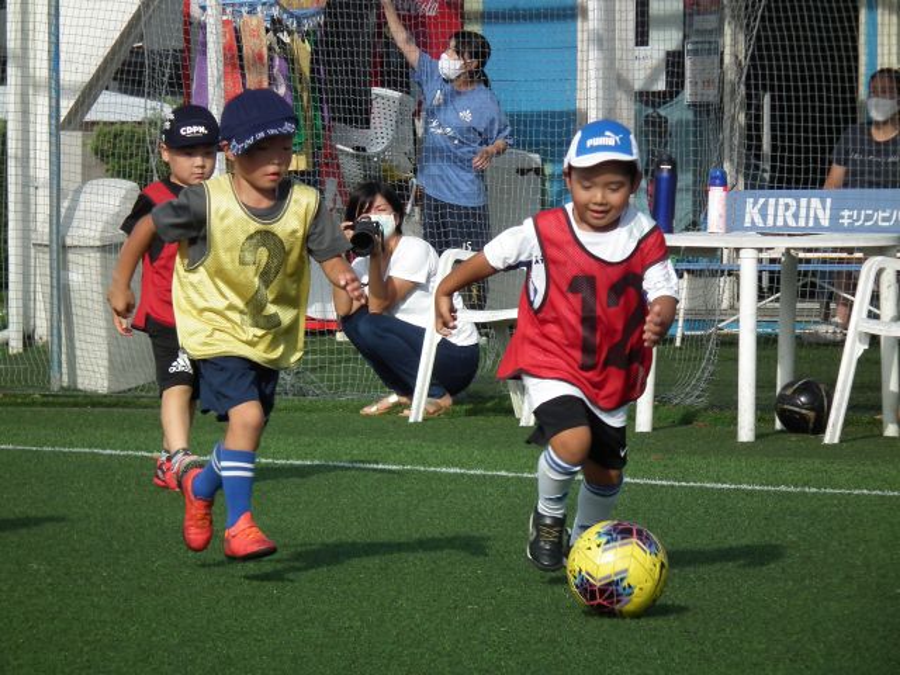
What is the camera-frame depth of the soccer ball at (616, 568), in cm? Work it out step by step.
Edges: (565, 567), (668, 567)
Real size across the view ≈ 30.8 cm
Size in the image = 668 − 565 = 103 px
Focal length ≈ 3120 px
Distance from the camera = focal length × real size / size in the image = 3120 × 30.8 / 103 = 933.0 cm
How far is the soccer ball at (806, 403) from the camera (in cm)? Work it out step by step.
Edges: (806, 378), (806, 434)
Real size across the view ≈ 30.5 cm
Size in the image = 434 − 378 = 56 px
Distance from the camera = focal length × real size / size in the image = 3120 × 30.5 / 56 = 1699.3 cm
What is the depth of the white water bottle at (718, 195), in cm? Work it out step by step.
Edges: (718, 166), (716, 233)
Real size across the view ≈ 36.3 cm
Size in the image = √((718 − 716)² + (233 − 166)²) = 67 px
Distance from the camera = focal length × real size / size in the image = 3120 × 36.3 / 67 = 1690.4 cm
